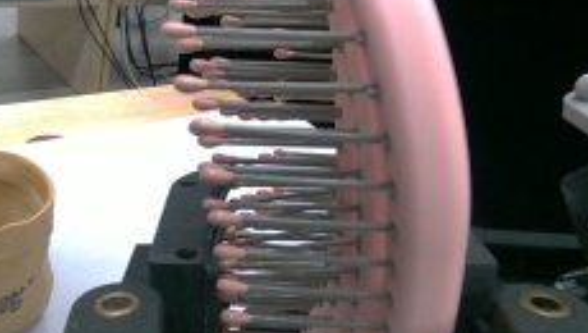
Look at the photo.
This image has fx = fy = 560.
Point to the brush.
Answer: (412, 195)
